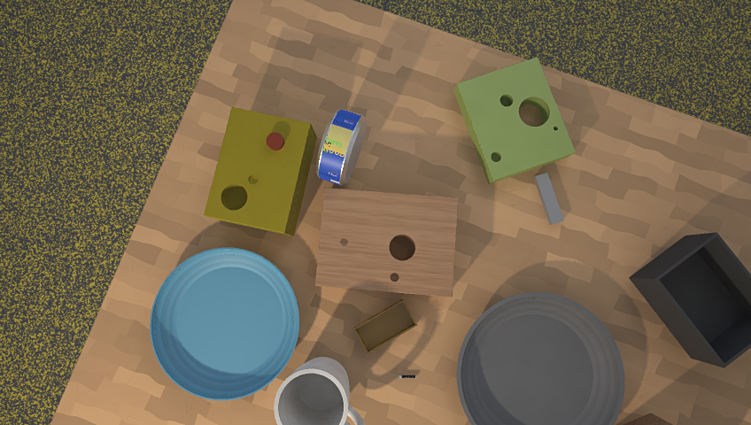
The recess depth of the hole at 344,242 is 0.004 metres.
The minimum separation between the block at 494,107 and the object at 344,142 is 0.122 metres.
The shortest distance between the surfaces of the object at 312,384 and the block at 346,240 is 0.081 metres.
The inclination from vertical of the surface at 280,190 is 90 deg.
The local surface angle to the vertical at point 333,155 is 63 deg.
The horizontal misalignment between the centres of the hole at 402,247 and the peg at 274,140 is 0.187 metres.
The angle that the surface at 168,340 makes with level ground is 32 deg.
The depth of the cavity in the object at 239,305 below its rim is 0.019 metres.
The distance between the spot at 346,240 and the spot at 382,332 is 0.122 metres.
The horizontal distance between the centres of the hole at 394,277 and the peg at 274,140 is 0.204 metres.
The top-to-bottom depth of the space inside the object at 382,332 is 0.013 metres.
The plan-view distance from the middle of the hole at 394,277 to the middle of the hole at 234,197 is 0.202 metres.
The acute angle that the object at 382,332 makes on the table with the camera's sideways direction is 30 deg.
